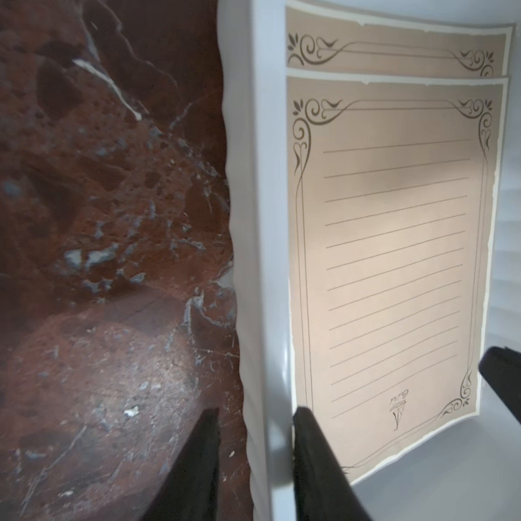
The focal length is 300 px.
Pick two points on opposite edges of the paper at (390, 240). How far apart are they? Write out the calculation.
True span ≈ 24.8 cm
Edge pixels: (381, 462), (397, 77)
Apparent span = √((397 - 381)² + (462 - 77)²) = 385 px
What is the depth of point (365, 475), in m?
0.219
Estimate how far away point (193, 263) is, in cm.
13.9
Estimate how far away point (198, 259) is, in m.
0.140
